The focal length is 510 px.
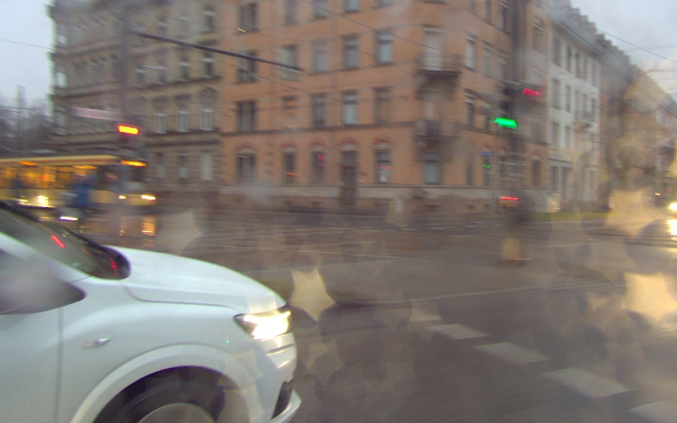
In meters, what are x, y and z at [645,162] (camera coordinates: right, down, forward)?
(42.40, -6.48, 68.30)

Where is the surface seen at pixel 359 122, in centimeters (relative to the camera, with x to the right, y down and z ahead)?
(128, -523, 3078)

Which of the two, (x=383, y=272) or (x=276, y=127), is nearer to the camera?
(x=383, y=272)

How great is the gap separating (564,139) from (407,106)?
23.2 metres

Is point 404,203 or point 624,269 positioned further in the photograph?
point 404,203

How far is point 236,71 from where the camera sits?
36223 mm

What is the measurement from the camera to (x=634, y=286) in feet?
23.2

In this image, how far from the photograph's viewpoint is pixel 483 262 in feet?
28.7

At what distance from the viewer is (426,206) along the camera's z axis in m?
29.5

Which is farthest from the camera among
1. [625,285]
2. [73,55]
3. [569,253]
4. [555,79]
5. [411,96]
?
[73,55]

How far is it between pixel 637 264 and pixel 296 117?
2658 cm

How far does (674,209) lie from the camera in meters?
31.0

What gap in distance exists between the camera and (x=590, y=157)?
50807mm

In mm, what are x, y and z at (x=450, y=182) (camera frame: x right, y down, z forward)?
(6622, -1641, 29619)

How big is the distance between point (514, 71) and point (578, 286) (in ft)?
12.9

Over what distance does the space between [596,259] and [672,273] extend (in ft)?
4.31

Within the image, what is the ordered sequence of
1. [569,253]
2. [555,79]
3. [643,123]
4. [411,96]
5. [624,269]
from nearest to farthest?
[624,269] < [569,253] < [411,96] < [643,123] < [555,79]

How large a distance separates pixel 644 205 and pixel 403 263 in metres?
41.0

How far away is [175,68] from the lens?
3957cm

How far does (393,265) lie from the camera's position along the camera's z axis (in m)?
8.34

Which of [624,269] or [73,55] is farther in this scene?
[73,55]

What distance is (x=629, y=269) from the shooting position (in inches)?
332

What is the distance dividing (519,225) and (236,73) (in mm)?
30747
